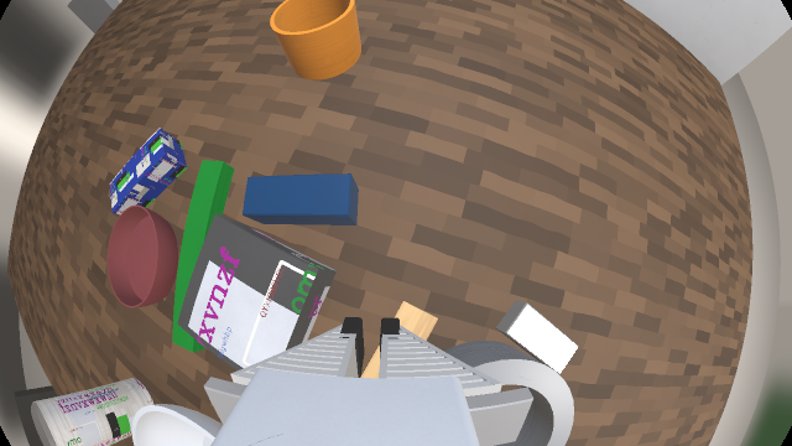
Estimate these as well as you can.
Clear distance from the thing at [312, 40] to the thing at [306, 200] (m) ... 0.102 meters
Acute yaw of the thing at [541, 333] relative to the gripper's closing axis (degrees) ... 40 deg
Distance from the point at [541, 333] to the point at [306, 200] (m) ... 0.170 meters
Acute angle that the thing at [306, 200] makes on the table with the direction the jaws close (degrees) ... 1 deg
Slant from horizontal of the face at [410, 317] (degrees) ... 0 deg
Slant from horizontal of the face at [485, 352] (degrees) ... 90 deg
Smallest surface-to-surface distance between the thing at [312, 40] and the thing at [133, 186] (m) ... 0.130 meters
